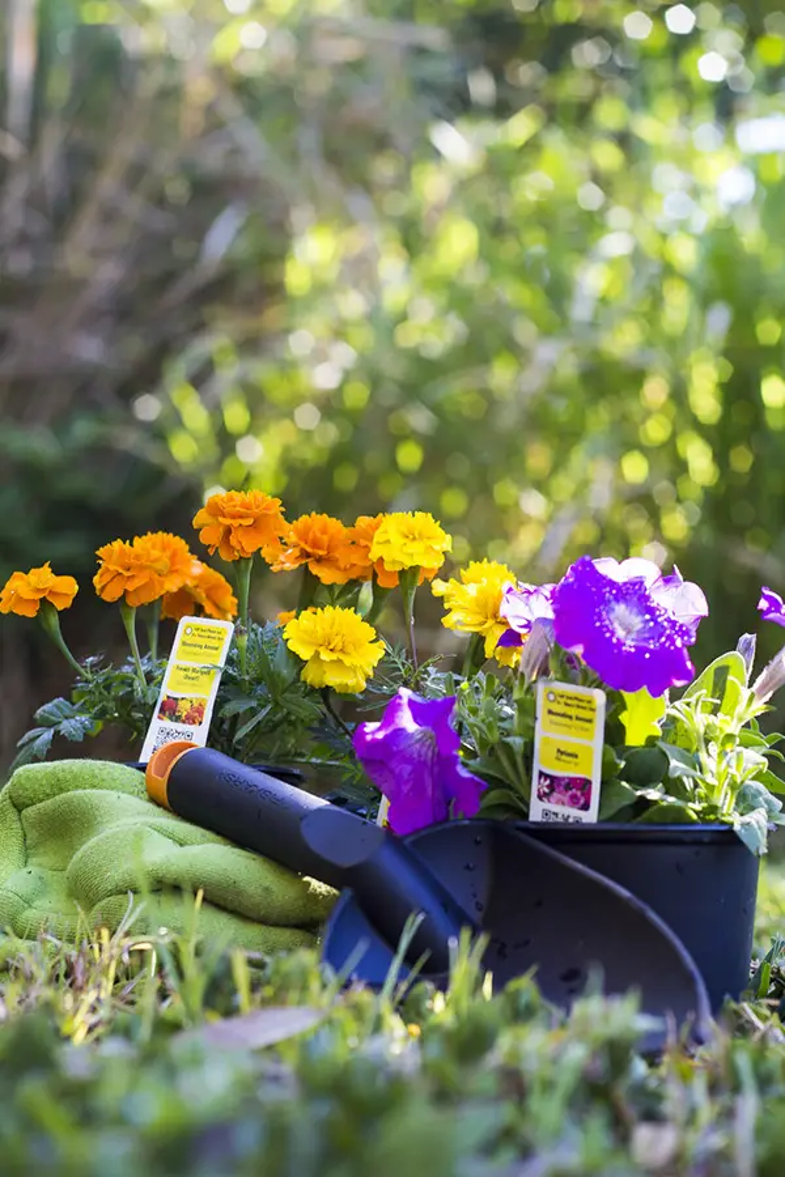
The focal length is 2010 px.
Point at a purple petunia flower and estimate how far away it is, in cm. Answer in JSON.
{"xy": [624, 628], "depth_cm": 88.8}
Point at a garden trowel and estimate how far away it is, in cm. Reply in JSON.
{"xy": [441, 891], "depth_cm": 88.0}
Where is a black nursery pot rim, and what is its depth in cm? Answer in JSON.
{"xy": [633, 832], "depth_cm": 86.2}
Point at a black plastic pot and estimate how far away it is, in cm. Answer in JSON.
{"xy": [678, 887], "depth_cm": 86.8}
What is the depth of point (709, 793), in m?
0.908
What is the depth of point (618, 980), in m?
0.844
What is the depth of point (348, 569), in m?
1.090
